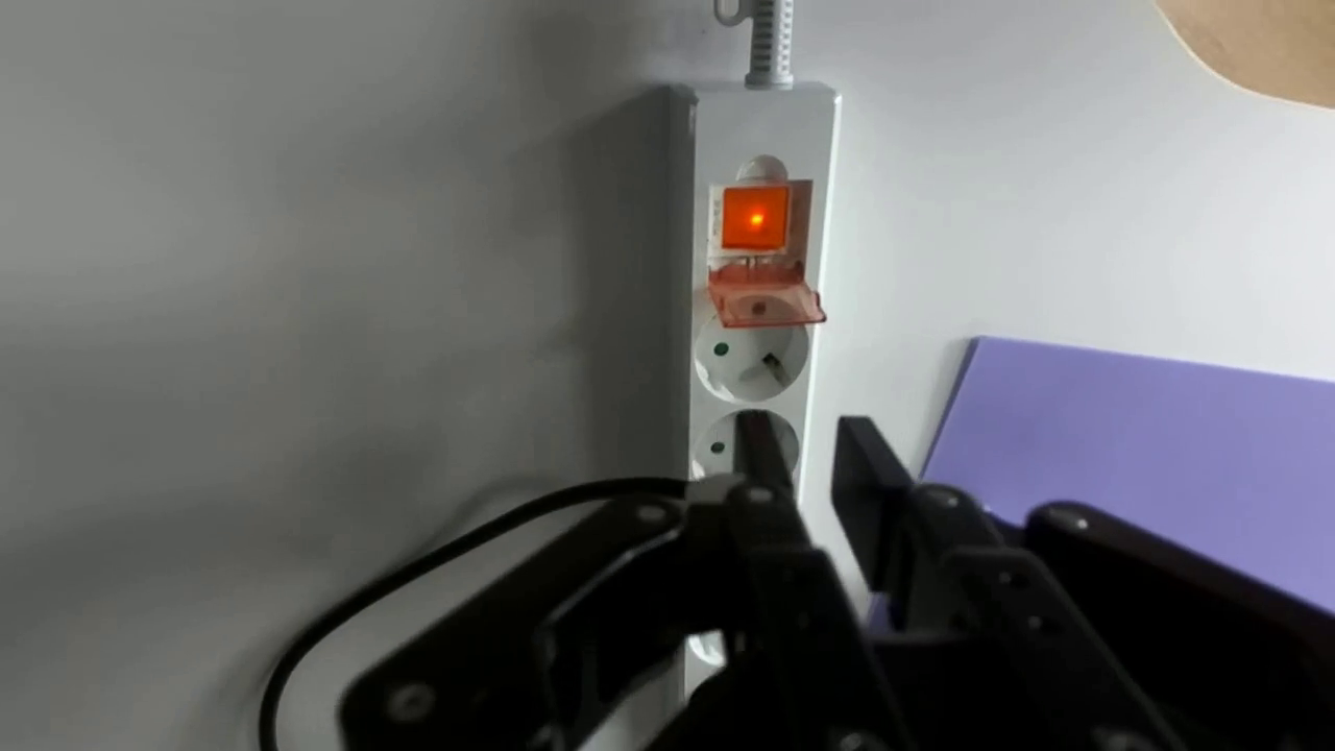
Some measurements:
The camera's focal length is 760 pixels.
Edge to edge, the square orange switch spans 0.9 in.
